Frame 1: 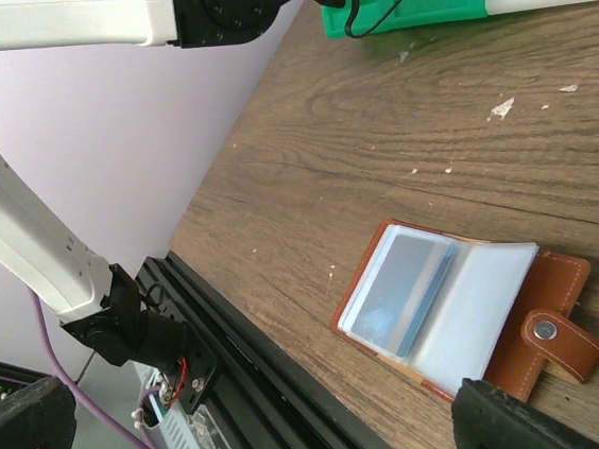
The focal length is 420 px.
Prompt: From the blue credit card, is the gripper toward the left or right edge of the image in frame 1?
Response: left

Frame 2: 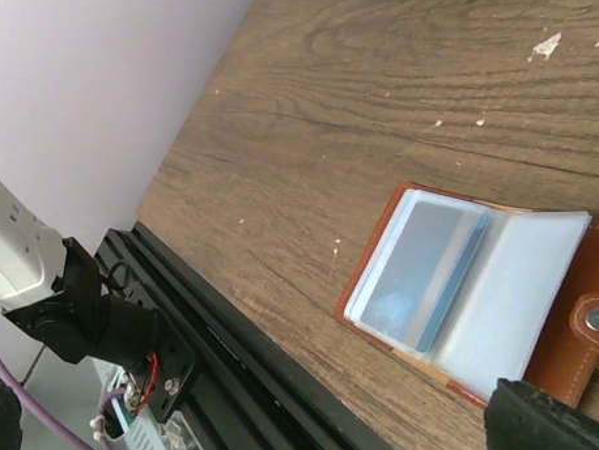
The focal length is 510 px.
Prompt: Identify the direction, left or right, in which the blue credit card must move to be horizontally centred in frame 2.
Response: left

